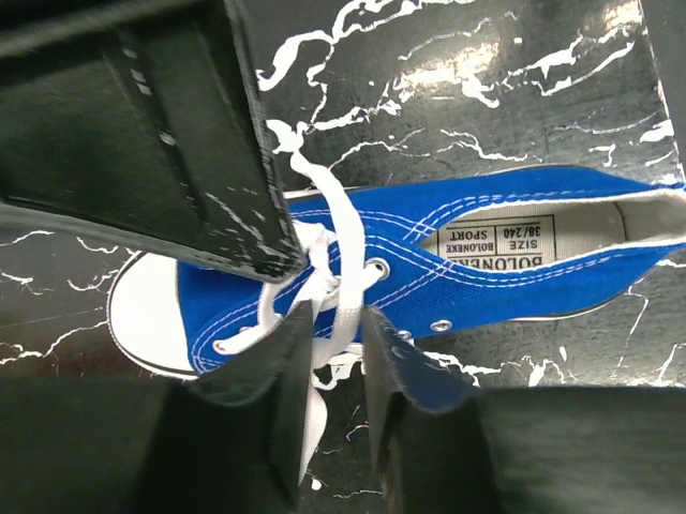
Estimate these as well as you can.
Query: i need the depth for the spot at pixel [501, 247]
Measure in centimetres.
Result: The depth is 18.5 centimetres.
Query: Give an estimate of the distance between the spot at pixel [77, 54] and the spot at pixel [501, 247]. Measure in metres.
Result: About 0.163 metres, straight-line.
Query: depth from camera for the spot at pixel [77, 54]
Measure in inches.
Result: Looks like 3.2 inches.
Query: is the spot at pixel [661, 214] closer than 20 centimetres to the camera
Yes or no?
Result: yes
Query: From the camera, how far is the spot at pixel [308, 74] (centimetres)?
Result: Somewhere near 23.1 centimetres.
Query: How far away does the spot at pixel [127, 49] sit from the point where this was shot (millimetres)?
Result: 82 millimetres.
